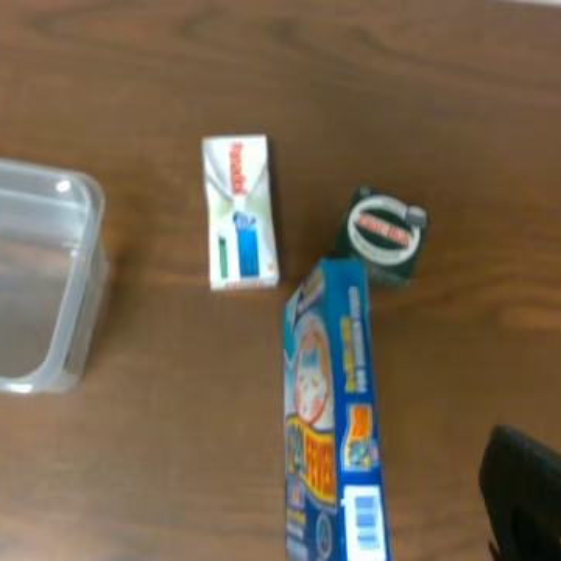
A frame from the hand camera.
Operator: What distance lies between the white box @ (243, 265) and the tips of the gripper? A rough figure will do. Tell me briefly.
Robot: The white box @ (243, 265) is 28 centimeters away.
Operator: how far the blue packet @ (337, 524) from gripper fingers
A rough figure will do. Tell me briefly.
Robot: The blue packet @ (337, 524) is 18 centimeters away.
